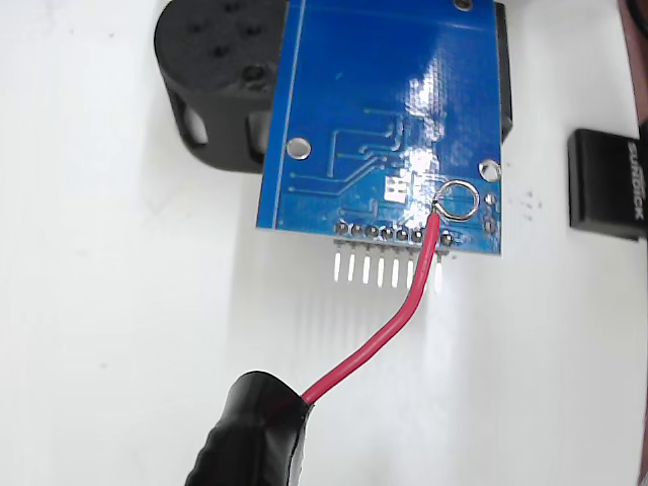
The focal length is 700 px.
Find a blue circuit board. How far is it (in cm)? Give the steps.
Position in the image: (388, 91)
Endpoints: (271, 127), (499, 127)
Size in the image = 499 - 271 = 228 px
Real size: about 8.5 cm
Depth = focal length * real size / size in the image = 700 * 8.5 / 228 = 26.1 cm
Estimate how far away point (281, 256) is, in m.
0.318
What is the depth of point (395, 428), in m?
0.296
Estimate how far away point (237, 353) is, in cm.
30.3
